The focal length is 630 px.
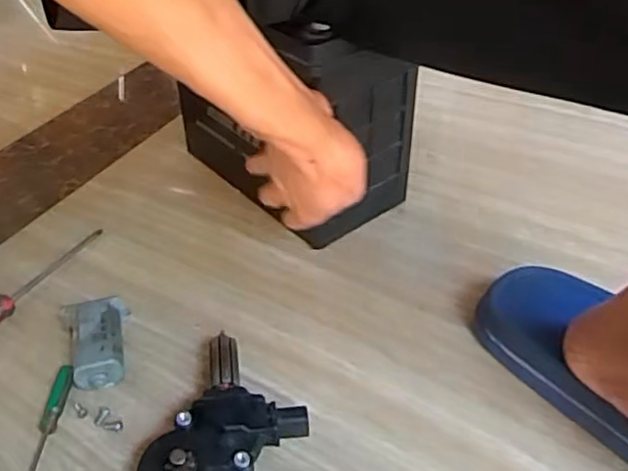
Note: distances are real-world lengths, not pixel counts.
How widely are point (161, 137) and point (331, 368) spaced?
1.258ft

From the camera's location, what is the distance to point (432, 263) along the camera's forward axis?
1.947 feet

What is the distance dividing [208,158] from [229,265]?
175 millimetres

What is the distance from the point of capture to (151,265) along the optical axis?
1.894ft

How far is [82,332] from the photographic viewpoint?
0.468 meters

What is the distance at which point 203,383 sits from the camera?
1.536 feet

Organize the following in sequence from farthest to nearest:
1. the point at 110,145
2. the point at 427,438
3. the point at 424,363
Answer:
the point at 110,145 → the point at 424,363 → the point at 427,438

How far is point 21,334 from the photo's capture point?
504 mm

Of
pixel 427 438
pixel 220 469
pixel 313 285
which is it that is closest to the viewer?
pixel 220 469

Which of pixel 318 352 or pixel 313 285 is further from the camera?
pixel 313 285

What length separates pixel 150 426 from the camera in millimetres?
444

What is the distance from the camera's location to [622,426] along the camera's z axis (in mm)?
425

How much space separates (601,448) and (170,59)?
36.6 centimetres

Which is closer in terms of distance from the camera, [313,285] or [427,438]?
[427,438]

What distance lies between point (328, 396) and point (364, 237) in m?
0.187

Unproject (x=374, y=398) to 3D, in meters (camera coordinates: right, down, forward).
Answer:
(0.039, 0.114, 0.468)

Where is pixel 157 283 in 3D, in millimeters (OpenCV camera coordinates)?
(-144, 43, 557)

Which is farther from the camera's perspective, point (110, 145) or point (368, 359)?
point (110, 145)

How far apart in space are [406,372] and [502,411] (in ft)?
0.219

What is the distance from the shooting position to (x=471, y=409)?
465 millimetres

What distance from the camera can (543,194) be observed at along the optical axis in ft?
2.090

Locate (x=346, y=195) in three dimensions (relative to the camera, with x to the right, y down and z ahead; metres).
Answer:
(0.021, -0.031, 0.478)

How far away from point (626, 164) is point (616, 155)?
0.016 m
